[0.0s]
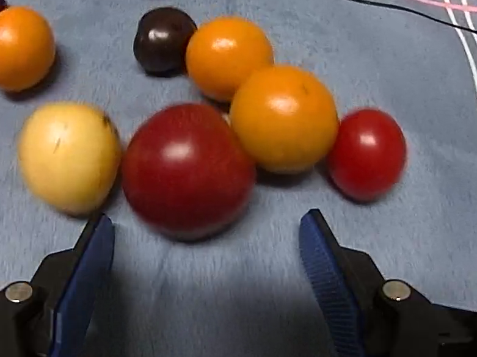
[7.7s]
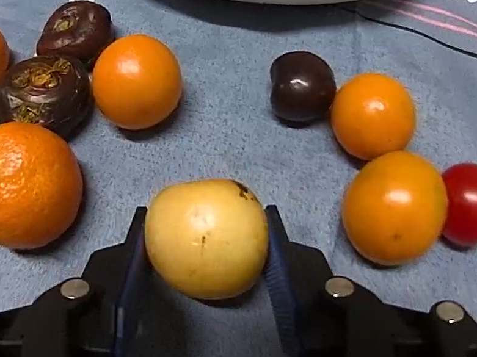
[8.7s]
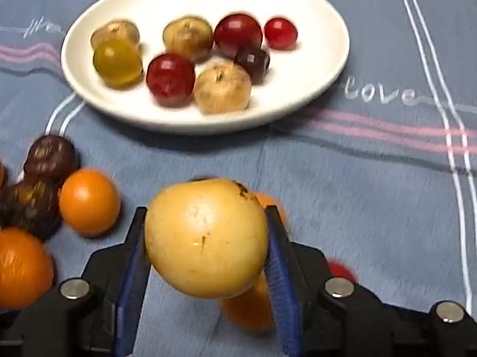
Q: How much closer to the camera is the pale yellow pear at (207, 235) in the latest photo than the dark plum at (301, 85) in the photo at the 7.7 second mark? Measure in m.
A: 0.055 metres
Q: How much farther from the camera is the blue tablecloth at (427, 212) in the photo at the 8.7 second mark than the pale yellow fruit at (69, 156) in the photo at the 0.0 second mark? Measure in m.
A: 0.100 metres
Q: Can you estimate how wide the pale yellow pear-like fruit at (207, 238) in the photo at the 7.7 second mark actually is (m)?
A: Roughly 0.035 metres
